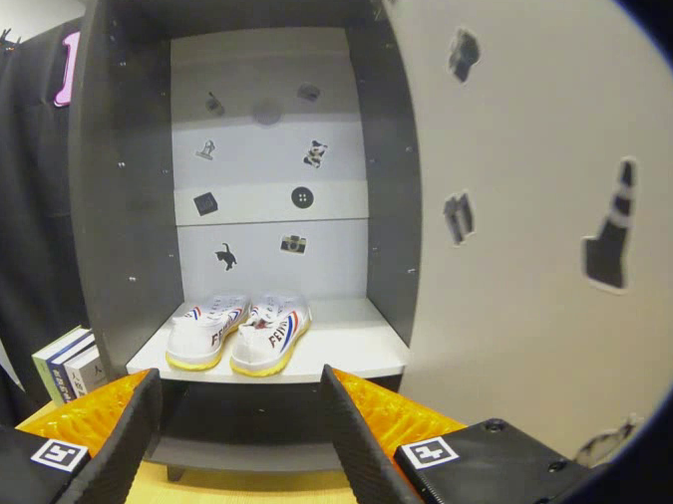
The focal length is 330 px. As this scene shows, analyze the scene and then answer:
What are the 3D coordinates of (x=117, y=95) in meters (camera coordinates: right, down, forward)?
(-0.261, -0.234, 0.299)

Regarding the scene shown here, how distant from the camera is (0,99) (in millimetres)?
484

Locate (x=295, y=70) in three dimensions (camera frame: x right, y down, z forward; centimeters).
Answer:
(-5.3, -39.0, 52.4)

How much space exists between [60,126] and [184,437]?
0.893 meters

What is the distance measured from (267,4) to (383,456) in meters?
0.608

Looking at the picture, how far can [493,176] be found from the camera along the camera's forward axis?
213mm

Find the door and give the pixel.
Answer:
(537, 203)

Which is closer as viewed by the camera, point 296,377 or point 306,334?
point 296,377

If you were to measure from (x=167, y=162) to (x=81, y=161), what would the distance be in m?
0.255

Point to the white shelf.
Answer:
[358, 344]

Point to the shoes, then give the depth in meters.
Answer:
(247, 333), 0.328 meters

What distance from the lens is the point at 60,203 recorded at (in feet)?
1.933

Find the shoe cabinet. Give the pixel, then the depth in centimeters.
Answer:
(128, 203), 34.3 centimeters

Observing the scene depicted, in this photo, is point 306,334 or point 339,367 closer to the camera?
point 339,367

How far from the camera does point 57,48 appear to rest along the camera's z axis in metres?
0.522

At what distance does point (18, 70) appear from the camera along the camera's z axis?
0.496 meters

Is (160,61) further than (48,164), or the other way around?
(48,164)

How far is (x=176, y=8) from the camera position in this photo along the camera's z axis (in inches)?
12.60

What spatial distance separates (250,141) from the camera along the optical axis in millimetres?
534

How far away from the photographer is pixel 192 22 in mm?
399

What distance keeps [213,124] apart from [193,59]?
175mm
